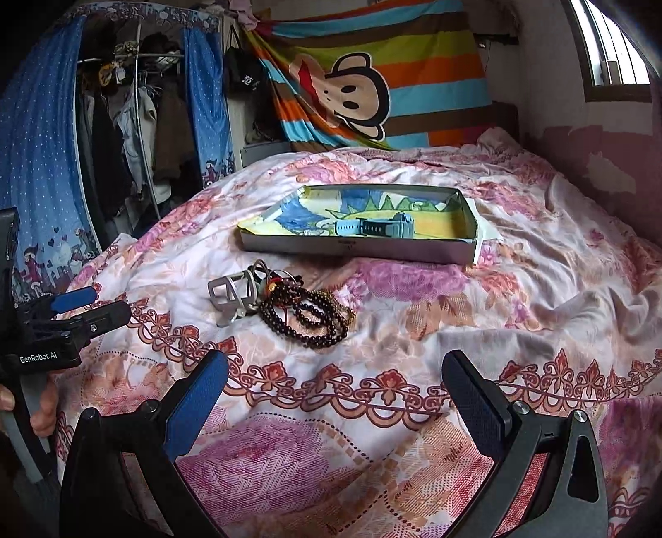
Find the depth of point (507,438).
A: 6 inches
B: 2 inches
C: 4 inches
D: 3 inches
B
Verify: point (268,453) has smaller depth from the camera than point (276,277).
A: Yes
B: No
A
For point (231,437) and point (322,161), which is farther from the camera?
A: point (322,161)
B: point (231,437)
A
